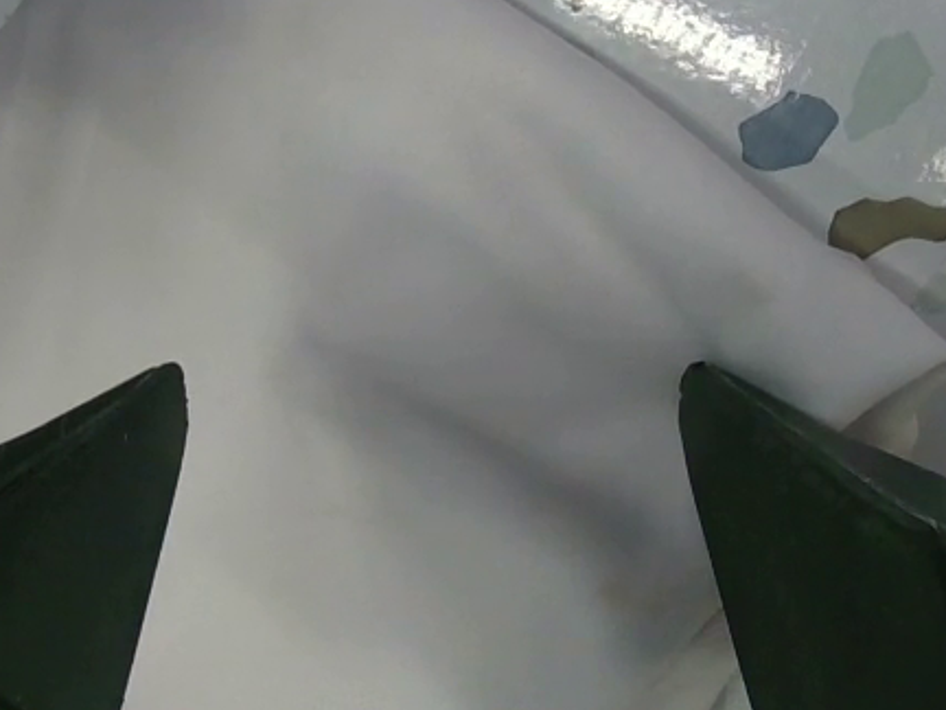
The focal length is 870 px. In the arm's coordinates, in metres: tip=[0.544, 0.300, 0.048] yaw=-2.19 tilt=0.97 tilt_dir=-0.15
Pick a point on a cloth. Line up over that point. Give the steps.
Cloth: pixel (259, 150)
Spot straight below the gripper: (491, 372)
Offset right in the picture ≈ -0.060 m
Offset up in the picture ≈ 0.046 m
Picture right, in the arm's axes = (cos(yaw), sin(yaw)) = (cos(-2.19), sin(-2.19)) = (-0.580, -0.814)
Picture up, in the arm's axes = (-sin(yaw), cos(yaw)) = (0.814, -0.580)
Move = offset right × picture right + offset up × picture up = -0.060 × (-0.580, -0.814) + 0.046 × (0.814, -0.580) = (0.072, 0.022) m
Target = tip + move = (0.544, 0.300) + (0.072, 0.022) = (0.616, 0.322) m
Length of the move = √(0.072² + 0.022²) = 0.075 m
Lined up to begin with (within 0.02 m)? 0.075 ≥ 0.02, so no
